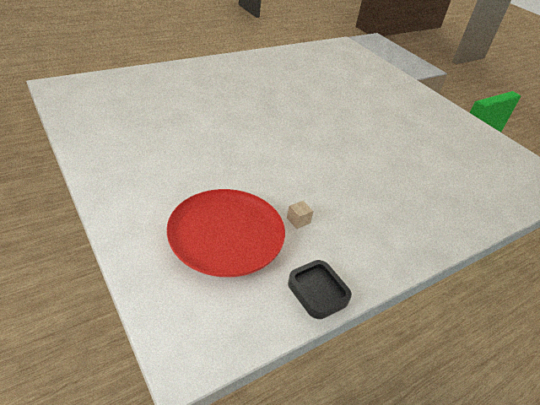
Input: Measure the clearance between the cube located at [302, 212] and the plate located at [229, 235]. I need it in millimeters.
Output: 20mm
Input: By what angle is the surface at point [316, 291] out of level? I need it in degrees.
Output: 0°
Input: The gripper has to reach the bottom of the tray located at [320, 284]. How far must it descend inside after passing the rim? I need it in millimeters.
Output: 8mm
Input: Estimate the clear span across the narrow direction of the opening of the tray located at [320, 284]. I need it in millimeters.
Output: 51mm
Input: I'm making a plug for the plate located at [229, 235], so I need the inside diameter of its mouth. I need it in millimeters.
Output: 175mm
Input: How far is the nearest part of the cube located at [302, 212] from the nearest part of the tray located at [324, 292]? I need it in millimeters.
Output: 79mm
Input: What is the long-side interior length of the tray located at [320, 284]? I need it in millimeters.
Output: 62mm
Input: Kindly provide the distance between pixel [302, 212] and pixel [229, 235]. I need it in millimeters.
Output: 120mm
